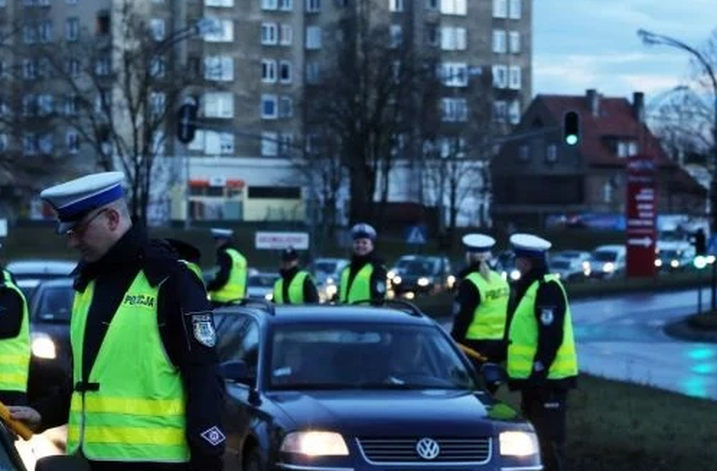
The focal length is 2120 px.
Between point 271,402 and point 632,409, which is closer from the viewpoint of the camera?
point 271,402

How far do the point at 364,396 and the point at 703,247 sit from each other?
47.5 m

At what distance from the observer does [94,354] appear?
7151 mm

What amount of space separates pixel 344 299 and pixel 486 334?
3.07m

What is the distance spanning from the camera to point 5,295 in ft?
42.3

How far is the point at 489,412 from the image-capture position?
1297 centimetres

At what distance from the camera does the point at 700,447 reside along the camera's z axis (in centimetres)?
1607

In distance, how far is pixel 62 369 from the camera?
23051 mm

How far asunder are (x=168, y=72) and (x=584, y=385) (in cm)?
4920

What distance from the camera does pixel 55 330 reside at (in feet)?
78.0

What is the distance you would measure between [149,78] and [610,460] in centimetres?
4423

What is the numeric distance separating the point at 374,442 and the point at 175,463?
219 inches

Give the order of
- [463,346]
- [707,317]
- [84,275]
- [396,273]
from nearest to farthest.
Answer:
1. [84,275]
2. [463,346]
3. [707,317]
4. [396,273]

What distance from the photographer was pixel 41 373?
22.9 m

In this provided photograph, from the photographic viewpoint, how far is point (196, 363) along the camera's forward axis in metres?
6.98

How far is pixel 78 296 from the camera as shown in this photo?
730 cm

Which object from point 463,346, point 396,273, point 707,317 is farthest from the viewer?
point 396,273

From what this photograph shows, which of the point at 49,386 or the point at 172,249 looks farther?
the point at 49,386

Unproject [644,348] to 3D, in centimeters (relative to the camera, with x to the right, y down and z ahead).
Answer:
(574, 227, 4235)

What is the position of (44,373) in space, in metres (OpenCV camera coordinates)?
(-3.39, 1.48, 22.85)

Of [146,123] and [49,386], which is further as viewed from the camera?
[146,123]

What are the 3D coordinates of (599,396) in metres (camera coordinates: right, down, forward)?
(2.53, 1.69, 22.19)

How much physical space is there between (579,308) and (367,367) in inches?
1966
